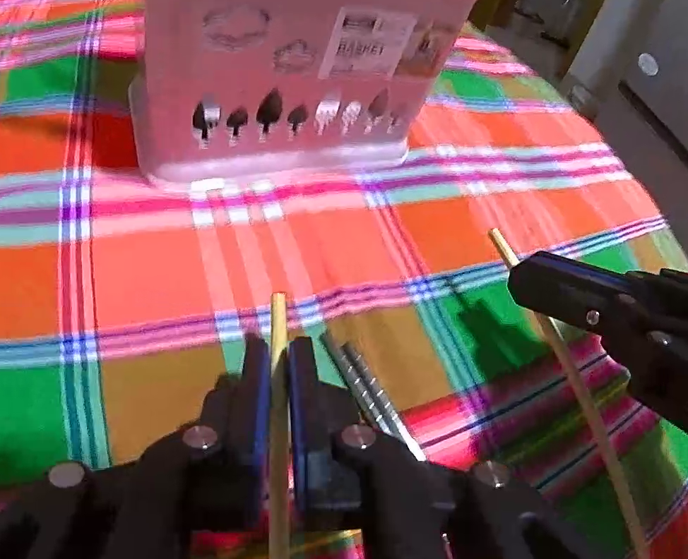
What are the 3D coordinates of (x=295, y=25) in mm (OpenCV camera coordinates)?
(-15, -92, 138)

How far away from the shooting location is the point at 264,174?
0.20 metres

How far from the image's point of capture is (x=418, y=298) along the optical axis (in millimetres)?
185

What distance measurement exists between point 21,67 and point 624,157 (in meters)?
1.17

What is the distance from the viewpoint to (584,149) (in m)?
0.31

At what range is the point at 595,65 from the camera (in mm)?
2328

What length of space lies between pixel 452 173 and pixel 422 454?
0.16 meters

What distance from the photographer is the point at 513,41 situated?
2722mm

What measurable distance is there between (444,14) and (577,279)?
0.396 ft

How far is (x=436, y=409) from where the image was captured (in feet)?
0.52

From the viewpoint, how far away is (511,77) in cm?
35.2

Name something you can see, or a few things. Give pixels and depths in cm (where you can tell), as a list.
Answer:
- wooden chopstick (278,495)
- pink utensil basket (289,49): 14.8 cm

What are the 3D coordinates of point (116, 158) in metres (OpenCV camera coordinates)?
(-0.105, -0.056, 0.177)

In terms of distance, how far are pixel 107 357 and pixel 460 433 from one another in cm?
13.1

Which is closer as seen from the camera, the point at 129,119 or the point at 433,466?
the point at 433,466

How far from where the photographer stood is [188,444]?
0.08m

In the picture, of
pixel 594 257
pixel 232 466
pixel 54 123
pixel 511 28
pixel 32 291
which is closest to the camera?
pixel 232 466

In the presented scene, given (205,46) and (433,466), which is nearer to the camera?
(433,466)
